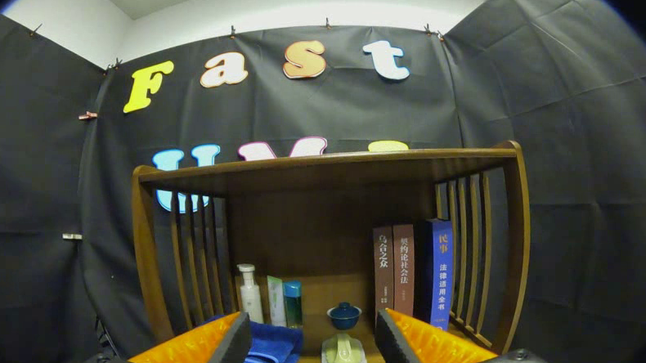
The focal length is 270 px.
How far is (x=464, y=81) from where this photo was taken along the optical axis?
121.5 centimetres

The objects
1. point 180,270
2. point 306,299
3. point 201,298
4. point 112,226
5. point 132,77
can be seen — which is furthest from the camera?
point 132,77

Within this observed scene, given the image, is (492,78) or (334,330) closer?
(334,330)

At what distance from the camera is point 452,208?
52.4 centimetres

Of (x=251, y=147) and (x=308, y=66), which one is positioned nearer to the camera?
(x=251, y=147)

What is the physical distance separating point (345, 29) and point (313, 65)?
0.437 metres

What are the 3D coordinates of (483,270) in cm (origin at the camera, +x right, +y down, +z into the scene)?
(27.8, 16.5, 37.5)

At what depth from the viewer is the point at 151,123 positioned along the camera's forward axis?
1.117 metres

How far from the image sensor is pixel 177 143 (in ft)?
3.647

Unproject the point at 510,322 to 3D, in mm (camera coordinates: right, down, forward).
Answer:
(273, 218, 257)

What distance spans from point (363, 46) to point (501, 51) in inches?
30.30

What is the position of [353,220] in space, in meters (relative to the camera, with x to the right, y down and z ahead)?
(0.075, 0.108, 0.646)

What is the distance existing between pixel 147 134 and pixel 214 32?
0.939 metres

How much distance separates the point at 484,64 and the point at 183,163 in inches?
61.74

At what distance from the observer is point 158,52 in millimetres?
1279

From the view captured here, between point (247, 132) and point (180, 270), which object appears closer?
point (180, 270)

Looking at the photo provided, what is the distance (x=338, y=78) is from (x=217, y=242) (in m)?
1.068

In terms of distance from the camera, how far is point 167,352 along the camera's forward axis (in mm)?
72

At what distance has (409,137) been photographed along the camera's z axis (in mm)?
1190

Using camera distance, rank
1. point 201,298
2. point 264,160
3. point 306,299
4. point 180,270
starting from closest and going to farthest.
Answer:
point 264,160 → point 180,270 → point 201,298 → point 306,299

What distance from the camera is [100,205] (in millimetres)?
980

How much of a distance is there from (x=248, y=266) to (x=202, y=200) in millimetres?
191

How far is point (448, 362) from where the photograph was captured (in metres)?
0.068
